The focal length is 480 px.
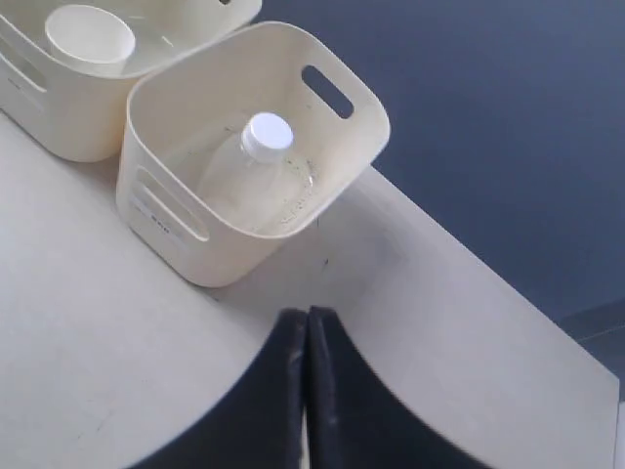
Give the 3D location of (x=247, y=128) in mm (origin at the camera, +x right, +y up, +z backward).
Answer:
(-54, 73, -406)

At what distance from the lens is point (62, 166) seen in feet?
1.554

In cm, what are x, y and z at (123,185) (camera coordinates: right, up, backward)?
(-16.5, 2.6, -42.6)

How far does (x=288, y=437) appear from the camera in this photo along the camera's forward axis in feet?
0.217

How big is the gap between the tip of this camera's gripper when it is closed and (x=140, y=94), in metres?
0.319

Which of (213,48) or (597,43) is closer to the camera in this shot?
(213,48)

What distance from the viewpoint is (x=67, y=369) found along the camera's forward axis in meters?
0.392

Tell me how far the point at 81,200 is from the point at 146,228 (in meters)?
0.079

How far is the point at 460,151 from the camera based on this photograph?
0.920 metres

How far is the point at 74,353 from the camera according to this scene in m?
0.400

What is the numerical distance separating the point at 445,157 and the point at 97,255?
27.36 inches

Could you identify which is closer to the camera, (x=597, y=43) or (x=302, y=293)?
(x=302, y=293)

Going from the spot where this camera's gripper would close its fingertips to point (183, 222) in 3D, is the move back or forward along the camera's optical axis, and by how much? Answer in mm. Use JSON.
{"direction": "forward", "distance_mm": 278}

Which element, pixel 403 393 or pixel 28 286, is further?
pixel 403 393

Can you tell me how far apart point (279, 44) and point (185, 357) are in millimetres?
327

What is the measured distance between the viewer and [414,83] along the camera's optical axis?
2.885ft

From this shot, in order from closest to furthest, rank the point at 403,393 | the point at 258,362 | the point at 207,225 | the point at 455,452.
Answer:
the point at 455,452
the point at 258,362
the point at 207,225
the point at 403,393

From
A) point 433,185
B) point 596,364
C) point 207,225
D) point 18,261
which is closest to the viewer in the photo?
point 207,225

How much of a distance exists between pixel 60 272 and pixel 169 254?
0.092 m

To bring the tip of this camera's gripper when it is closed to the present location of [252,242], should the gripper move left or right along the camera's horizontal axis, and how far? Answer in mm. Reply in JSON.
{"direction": "left", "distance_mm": 45}

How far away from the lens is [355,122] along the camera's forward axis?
530 millimetres

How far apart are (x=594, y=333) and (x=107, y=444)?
1004 mm

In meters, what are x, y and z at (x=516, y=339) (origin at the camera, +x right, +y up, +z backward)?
(0.270, -0.164, -0.639)

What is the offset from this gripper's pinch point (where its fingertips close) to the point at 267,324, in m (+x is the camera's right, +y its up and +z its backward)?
(-0.044, -0.080, -0.370)

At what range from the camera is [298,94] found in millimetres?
555

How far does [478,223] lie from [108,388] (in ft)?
2.656

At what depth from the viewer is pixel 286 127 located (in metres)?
0.421
